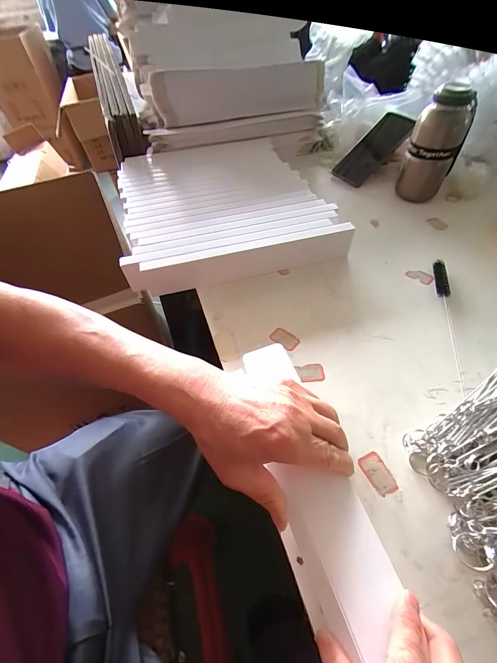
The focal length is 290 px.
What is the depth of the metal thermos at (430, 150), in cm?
48.7
